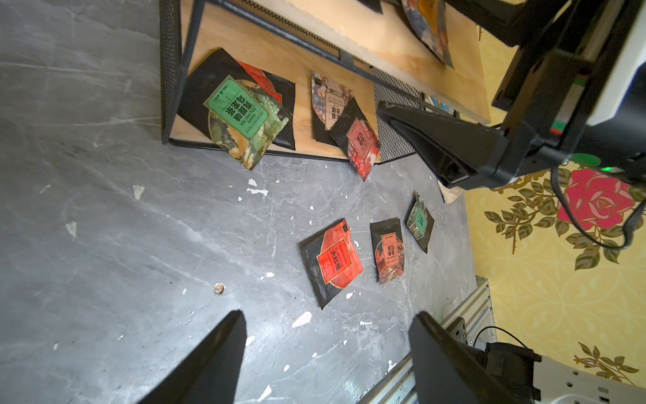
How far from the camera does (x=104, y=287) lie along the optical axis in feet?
0.539

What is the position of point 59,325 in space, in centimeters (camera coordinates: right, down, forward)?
(-17.5, 8.0, 14.9)

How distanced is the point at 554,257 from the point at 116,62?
33.52 inches

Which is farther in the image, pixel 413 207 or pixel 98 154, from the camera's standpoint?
pixel 413 207

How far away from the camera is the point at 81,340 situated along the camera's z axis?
0.154 metres

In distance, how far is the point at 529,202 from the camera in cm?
57.5

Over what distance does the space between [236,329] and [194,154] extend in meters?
0.176

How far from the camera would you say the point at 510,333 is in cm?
61.6

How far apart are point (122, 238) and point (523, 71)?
0.298 m

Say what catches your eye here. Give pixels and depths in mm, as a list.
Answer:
- beige bag (332,102): 307 mm
- red bag (259,75): 243 mm
- green bag (241,115): 215 mm
- dark-red bag (361,147): 332 mm

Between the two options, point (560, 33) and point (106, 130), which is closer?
point (560, 33)

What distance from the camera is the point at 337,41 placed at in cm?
11.2

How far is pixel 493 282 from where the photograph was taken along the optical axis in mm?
646

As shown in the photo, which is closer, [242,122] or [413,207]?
[242,122]

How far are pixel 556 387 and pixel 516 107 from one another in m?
0.380

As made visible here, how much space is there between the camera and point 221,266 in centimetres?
21.6

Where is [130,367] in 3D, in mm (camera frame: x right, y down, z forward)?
(-145, 119, 167)

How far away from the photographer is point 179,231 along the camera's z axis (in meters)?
0.197
